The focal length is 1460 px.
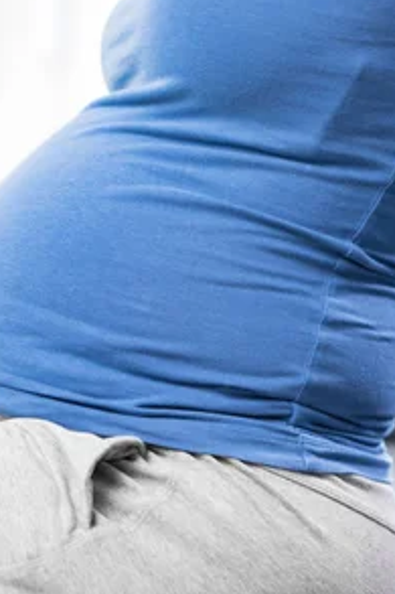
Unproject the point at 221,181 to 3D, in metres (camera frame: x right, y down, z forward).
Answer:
(0.02, -0.07, 0.93)

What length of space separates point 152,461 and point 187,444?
0.09ft

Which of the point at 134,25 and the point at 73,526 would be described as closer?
the point at 73,526

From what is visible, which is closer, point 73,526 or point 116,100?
point 73,526

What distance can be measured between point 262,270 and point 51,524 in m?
0.21

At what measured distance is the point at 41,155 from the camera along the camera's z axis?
1.06m

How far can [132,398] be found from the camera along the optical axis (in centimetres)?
92

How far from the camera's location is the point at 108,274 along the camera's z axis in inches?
36.9

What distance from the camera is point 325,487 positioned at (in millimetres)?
925

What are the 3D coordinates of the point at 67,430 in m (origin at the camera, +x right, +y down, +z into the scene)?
(-0.08, 0.08, 0.91)

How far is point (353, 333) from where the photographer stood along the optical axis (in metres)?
0.95

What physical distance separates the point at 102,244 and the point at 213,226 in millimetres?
78

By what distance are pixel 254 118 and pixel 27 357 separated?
0.22m

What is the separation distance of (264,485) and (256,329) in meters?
0.10

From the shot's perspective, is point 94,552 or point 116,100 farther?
point 116,100

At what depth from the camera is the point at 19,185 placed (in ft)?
3.44

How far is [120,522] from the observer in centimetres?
85

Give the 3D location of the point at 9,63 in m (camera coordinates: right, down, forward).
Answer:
(-0.47, -0.58, 3.63)

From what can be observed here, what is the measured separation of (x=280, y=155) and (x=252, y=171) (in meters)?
0.02

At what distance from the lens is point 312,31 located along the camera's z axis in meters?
0.92

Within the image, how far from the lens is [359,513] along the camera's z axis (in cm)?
93
